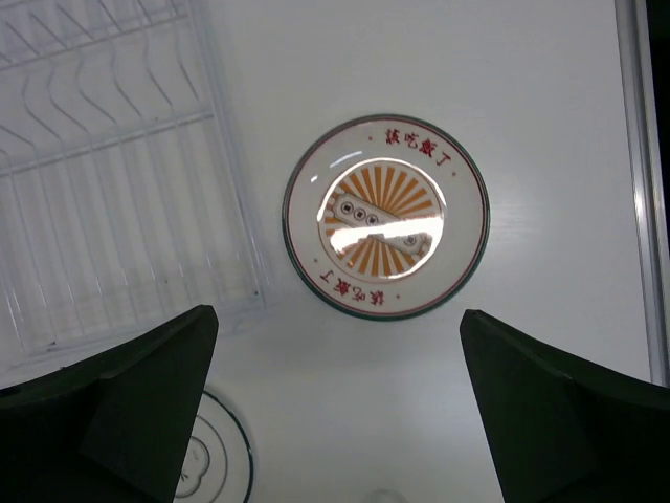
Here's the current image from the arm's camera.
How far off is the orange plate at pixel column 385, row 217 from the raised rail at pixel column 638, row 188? 9.9 inches
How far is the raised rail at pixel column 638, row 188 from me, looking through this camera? 16.0 inches
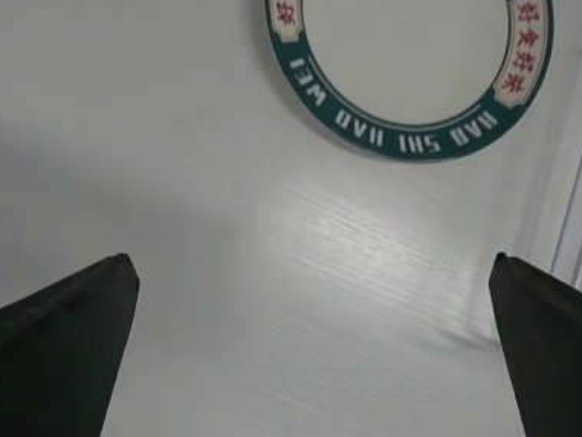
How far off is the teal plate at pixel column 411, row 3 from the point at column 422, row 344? 8.0 inches
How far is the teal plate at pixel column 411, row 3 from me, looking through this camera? 13.7 inches
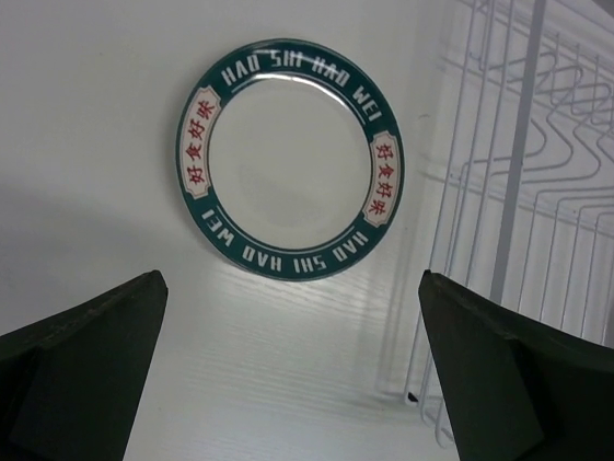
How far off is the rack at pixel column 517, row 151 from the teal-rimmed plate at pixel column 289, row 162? 9.5 inches
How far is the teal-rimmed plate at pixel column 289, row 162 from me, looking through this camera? 12.9 inches
